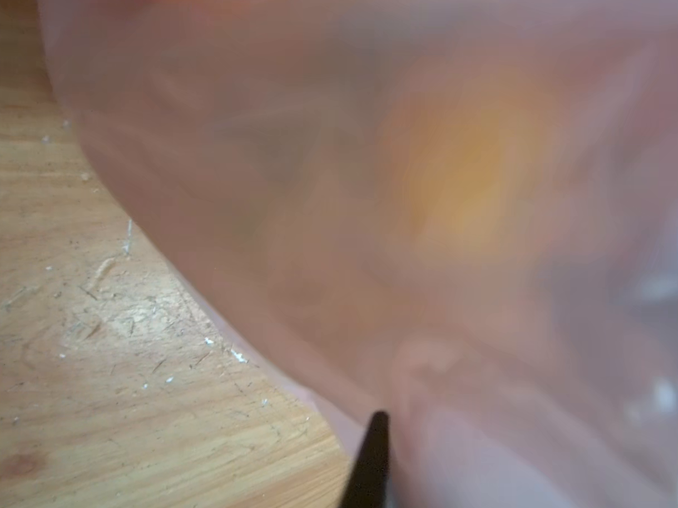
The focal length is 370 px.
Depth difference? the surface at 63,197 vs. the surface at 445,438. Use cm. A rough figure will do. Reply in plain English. The surface at 63,197 sits deeper in the scene than the surface at 445,438, by 7cm.
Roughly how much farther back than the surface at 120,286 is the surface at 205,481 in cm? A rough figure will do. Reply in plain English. Depth-wise, the surface at 205,481 exceeds the surface at 120,286 by 5cm.
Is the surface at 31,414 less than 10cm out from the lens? no
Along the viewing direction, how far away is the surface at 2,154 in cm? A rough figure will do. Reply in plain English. As far as I can tell, the surface at 2,154 is 15cm from the camera.
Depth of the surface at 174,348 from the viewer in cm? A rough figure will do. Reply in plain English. The distance from the camera to the surface at 174,348 comes out to 20cm.
